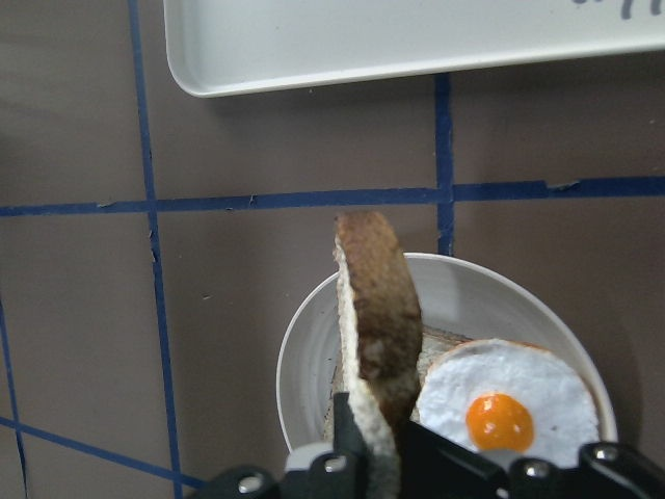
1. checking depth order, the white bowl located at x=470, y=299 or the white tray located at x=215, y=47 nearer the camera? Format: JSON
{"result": "white bowl"}
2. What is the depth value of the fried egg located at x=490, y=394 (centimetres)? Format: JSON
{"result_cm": 25.4}
